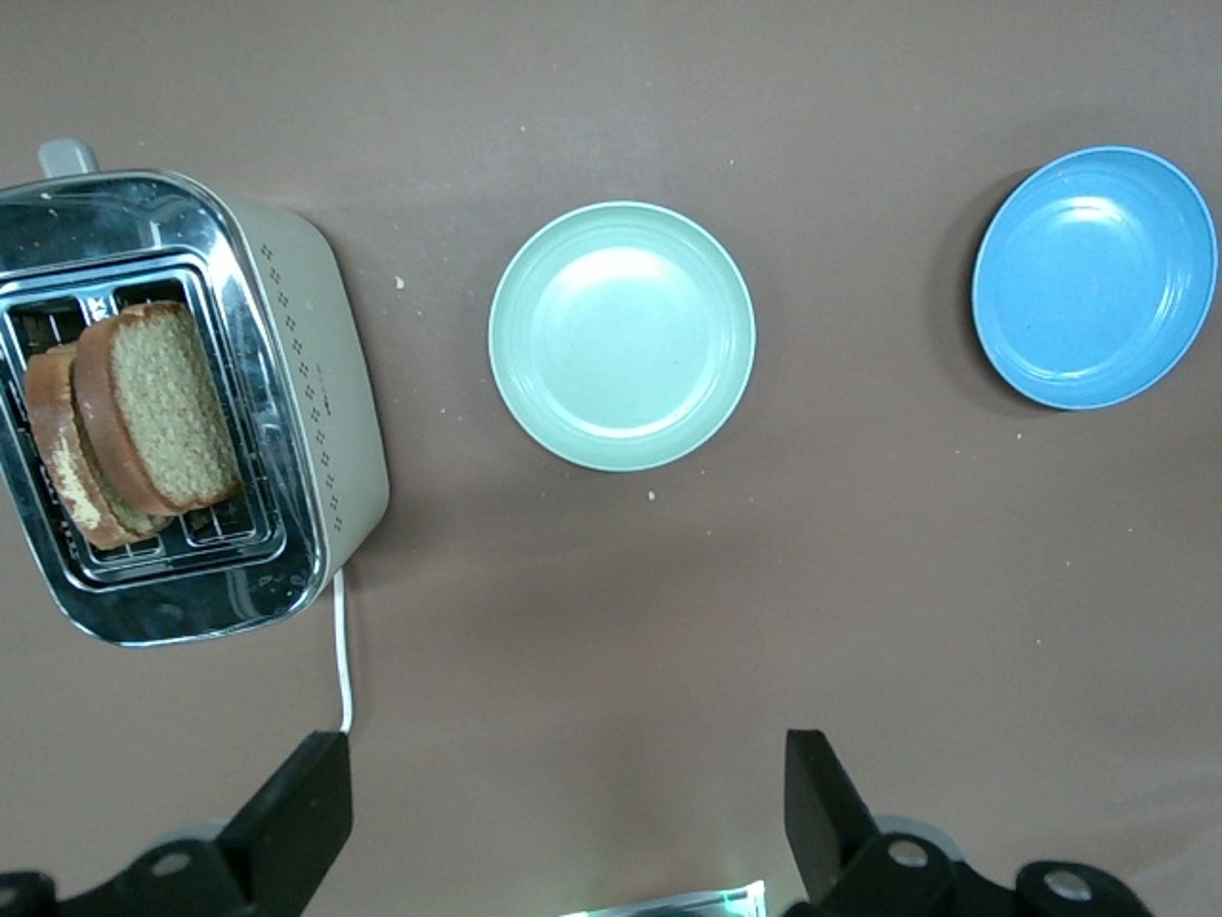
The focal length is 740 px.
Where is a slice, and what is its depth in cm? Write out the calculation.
Pixel: (146, 392)
Opposite edges: (120, 311), (181, 510)
Size in the image = √((181 − 120)² + (510 − 311)²) = 208 px
Real size ≈ 10.0 cm
Depth = focal length × real size / size in the image = 740 × 10.0 / 208 = 35.6 cm
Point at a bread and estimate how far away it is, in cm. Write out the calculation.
Pixel: (107, 524)
Opposite edges: (31, 357), (131, 541)
Size in the image = √((131 − 31)² + (541 − 357)²) = 209 px
Real size ≈ 9.8 cm
Depth = focal length × real size / size in the image = 740 × 9.8 / 209 = 34.7 cm
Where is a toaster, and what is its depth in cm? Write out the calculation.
Pixel: (96, 243)
Opposite edges: (194, 182), (194, 639)
Size in the image = 639 − 182 = 457 px
Real size ≈ 24.3 cm
Depth = focal length × real size / size in the image = 740 × 24.3 / 457 = 39.3 cm
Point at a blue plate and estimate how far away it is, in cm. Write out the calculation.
Pixel: (1096, 266)
Opposite edges: (1095, 148), (1095, 407)
Size in the image = 407 − 148 = 259 px
Real size ≈ 19.9 cm
Depth = focal length × real size / size in the image = 740 × 19.9 / 259 = 56.9 cm
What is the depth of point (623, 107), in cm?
53.8
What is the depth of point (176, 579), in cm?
40.1
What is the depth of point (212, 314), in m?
0.38
